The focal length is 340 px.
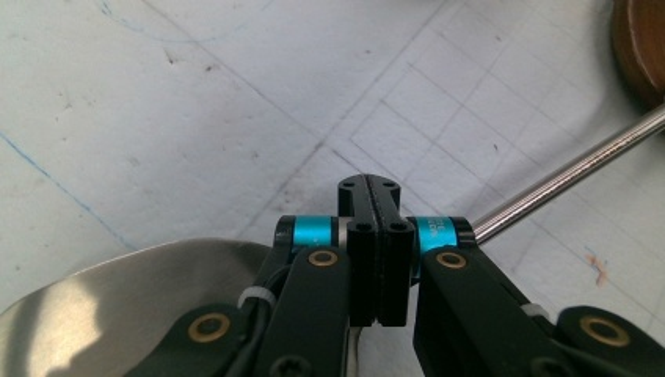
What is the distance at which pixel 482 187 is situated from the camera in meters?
0.121

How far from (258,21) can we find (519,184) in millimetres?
114

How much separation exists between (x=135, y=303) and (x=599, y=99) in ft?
0.582

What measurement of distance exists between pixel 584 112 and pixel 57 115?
191 millimetres

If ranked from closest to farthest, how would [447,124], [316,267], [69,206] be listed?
[316,267]
[69,206]
[447,124]

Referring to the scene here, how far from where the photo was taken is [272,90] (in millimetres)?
121

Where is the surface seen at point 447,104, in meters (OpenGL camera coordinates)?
(0.043, 0.031, -0.127)

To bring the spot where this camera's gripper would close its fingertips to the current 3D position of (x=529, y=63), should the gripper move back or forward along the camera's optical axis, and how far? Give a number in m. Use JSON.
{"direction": "forward", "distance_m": 0.023}

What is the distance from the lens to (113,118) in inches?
4.41

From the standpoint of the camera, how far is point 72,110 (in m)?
0.111

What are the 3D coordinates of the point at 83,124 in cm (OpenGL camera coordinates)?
(-8.1, 2.1, -11.0)

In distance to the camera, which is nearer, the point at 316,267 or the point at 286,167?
the point at 316,267

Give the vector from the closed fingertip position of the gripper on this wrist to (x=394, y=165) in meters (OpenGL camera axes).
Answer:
(0.012, 0.015, -0.006)

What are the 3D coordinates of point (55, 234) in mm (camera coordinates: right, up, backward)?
(-84, -14, -102)

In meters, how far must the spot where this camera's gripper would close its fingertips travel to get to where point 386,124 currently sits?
0.033

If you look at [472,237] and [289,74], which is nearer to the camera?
[472,237]

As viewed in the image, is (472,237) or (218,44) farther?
(218,44)

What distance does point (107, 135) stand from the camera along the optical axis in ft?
0.362

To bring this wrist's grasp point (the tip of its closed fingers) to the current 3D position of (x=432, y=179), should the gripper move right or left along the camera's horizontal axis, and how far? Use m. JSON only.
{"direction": "right", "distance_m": 0.025}

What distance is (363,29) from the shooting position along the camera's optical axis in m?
0.131

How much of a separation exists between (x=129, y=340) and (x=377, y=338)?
68mm

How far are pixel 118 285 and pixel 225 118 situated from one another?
6.0 centimetres

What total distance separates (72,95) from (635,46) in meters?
0.202

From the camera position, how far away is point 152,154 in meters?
0.111

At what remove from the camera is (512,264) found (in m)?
0.116

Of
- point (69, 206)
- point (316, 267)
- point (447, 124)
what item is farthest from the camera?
point (447, 124)

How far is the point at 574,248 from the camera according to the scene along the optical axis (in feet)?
0.393
